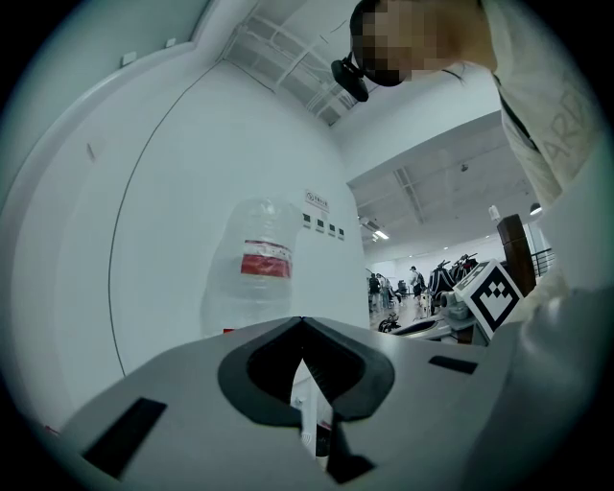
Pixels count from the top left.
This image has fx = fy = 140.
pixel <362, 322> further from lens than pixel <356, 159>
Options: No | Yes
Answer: No
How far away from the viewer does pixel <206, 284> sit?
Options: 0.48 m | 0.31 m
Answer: 0.48 m
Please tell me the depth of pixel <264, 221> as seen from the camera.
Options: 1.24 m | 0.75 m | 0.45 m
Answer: 0.45 m
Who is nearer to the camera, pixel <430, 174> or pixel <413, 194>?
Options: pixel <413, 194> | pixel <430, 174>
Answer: pixel <430, 174>
